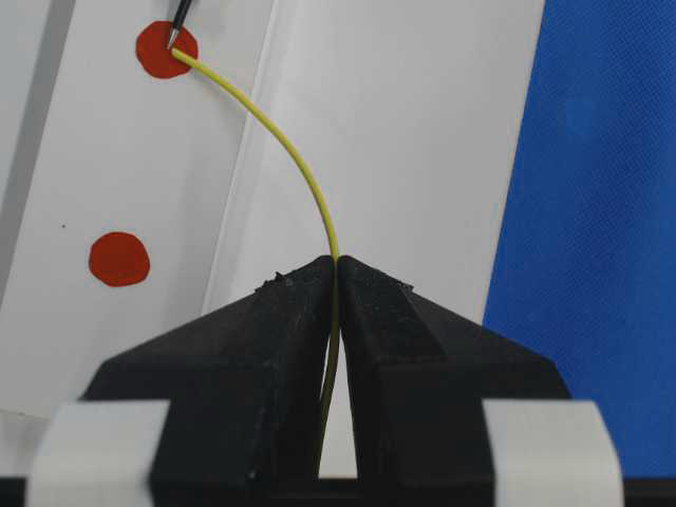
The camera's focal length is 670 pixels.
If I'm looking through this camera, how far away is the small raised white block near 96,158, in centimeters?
Somewhere near 19 cm.

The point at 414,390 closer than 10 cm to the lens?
yes

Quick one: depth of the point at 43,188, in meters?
It's roughly 0.19 m from the lens.

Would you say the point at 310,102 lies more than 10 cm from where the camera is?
yes

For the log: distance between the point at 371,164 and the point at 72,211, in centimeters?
Straight line: 9 cm.

